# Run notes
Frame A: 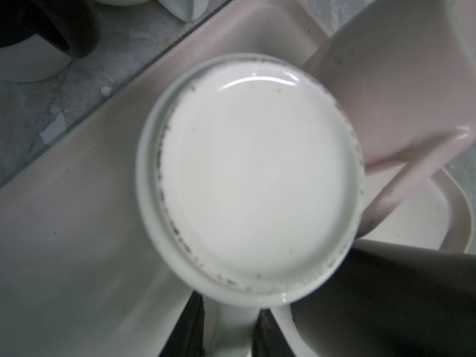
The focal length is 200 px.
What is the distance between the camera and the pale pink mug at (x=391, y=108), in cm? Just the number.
8
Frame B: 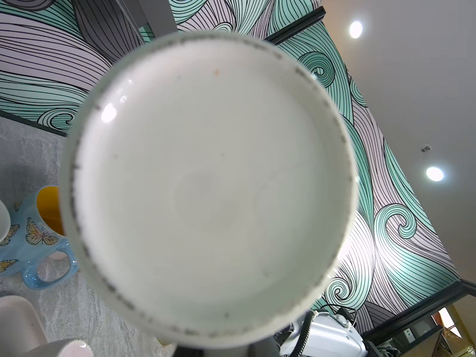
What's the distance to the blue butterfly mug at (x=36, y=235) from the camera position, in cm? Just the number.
25
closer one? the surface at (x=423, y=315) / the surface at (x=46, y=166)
surface at (x=46, y=166)
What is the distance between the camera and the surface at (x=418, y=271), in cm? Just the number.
75
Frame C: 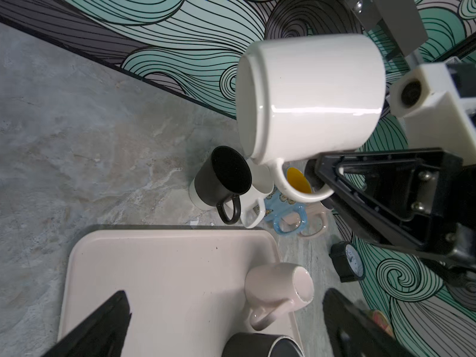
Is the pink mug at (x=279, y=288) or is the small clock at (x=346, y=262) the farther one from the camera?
small clock
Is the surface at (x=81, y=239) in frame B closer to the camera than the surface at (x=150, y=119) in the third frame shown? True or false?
true
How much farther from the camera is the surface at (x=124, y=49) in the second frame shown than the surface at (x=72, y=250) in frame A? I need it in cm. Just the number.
36
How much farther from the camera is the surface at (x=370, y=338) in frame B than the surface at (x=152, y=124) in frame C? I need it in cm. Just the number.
30
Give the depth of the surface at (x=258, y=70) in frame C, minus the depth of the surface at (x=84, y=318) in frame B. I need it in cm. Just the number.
-22
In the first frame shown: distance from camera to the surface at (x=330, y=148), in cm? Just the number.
7
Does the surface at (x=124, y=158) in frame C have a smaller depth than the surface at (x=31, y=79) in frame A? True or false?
false
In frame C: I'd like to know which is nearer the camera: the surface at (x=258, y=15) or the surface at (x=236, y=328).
surface at (x=236, y=328)
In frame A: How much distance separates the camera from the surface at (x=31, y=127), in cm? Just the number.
12
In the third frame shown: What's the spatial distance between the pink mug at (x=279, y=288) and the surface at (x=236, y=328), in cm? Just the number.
10
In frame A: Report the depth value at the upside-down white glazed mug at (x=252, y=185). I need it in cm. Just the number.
6
